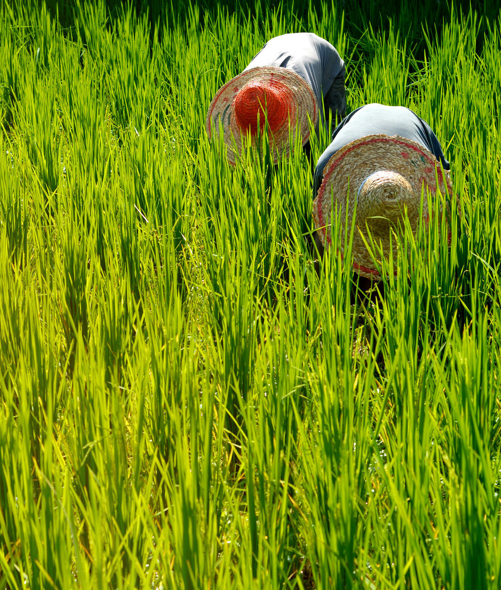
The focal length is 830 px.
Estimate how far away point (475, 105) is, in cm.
352.2
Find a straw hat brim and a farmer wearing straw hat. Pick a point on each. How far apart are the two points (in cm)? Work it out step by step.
Straw hat brim: pixel (354, 177), depth ≈ 276.2 cm
Farmer wearing straw hat: pixel (376, 177), depth ≈ 264.9 cm
Gap across the image ≈ 5.7 cm
Depth gap = 276.2 - 264.9 = 11.3 cm
Total distance = √(gap across the image² + depth gap²) = √(5.7² + 11.3²) = 12.7 cm
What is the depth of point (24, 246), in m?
2.987
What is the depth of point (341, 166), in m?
2.765
